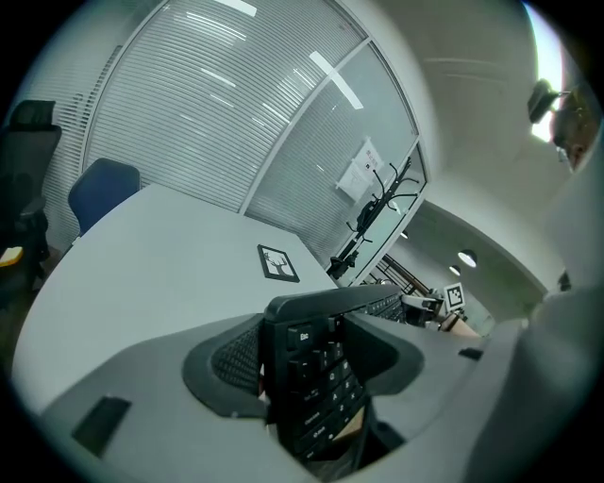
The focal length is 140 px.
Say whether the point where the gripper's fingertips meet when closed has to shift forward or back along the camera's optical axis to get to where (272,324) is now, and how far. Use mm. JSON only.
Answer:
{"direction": "back", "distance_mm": 21}

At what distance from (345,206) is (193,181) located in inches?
44.39

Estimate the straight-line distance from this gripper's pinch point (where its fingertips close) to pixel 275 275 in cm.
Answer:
41.8

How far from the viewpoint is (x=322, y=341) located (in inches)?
3.94

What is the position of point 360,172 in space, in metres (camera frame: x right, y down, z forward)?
(0.468, -0.583, 1.029)

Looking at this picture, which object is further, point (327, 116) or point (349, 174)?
point (349, 174)

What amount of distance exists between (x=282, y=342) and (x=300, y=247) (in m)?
0.840

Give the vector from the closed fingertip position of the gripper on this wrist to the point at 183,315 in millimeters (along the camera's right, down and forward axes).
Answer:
(-251, 94, 110)

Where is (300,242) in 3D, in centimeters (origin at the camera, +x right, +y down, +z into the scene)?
(-1.2, -0.6, 100.4)

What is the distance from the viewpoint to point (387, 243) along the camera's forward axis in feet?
6.474

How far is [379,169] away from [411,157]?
2.386ft

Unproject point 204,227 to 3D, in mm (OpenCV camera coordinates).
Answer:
(-396, -65, 505)

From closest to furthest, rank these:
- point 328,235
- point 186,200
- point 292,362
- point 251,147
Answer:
point 292,362
point 186,200
point 251,147
point 328,235

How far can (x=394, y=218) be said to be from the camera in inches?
72.62

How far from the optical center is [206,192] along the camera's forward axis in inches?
26.60

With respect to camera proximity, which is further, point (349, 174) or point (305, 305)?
point (349, 174)

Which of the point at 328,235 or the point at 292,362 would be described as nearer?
the point at 292,362

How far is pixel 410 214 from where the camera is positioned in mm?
1812

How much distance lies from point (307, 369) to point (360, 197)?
1332 mm

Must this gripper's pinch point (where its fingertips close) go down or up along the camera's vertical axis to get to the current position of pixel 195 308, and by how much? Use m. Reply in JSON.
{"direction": "down", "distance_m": 0.088}

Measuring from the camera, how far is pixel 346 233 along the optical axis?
1424mm

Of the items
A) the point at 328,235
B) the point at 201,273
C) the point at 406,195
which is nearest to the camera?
the point at 201,273

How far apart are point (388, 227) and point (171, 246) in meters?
2.299

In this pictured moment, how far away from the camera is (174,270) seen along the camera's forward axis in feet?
0.932

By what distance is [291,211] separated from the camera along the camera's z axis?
3.306 feet

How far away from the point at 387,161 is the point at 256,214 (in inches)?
49.32

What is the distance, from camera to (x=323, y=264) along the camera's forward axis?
1.555 metres
